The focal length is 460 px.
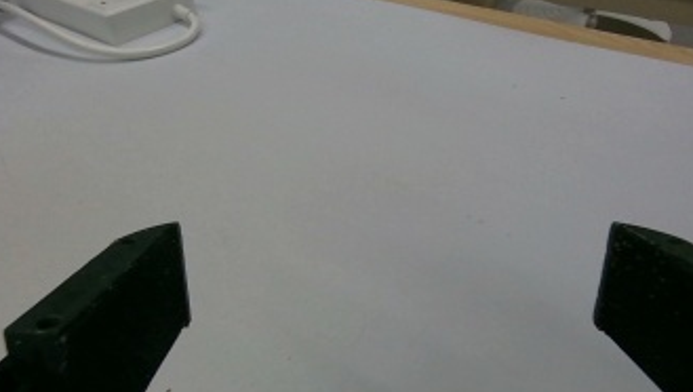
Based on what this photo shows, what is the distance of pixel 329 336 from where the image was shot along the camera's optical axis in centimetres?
16.9

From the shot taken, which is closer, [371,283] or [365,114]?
[371,283]

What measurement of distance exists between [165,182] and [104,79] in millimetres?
143

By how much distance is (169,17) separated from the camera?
15.60 inches

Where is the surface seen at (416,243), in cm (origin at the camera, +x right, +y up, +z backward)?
(3.1, -2.1, -20.4)

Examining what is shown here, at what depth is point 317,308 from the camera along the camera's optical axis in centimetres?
17.9

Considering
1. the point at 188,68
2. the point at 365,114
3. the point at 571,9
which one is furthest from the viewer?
the point at 571,9

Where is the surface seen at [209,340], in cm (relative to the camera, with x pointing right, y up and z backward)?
(-5.1, -5.4, -16.8)

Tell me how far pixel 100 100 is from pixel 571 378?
1.028ft

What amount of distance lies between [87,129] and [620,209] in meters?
0.299

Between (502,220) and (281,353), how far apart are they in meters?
0.118

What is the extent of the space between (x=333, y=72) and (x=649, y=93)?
0.213 metres

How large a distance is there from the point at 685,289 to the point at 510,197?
155 mm

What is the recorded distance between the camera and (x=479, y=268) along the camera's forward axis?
0.632ft

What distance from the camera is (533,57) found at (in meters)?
0.344

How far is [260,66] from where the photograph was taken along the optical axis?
0.340m

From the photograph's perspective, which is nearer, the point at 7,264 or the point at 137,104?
the point at 7,264

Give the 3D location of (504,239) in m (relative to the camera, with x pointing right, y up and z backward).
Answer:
(0.071, -0.019, -0.205)

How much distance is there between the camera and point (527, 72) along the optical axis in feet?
1.073

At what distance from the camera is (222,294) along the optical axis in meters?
0.184

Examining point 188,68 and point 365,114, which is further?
point 188,68

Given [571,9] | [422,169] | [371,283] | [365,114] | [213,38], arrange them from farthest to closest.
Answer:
[571,9] > [213,38] > [365,114] > [422,169] > [371,283]

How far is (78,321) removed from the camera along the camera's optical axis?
0.063 meters
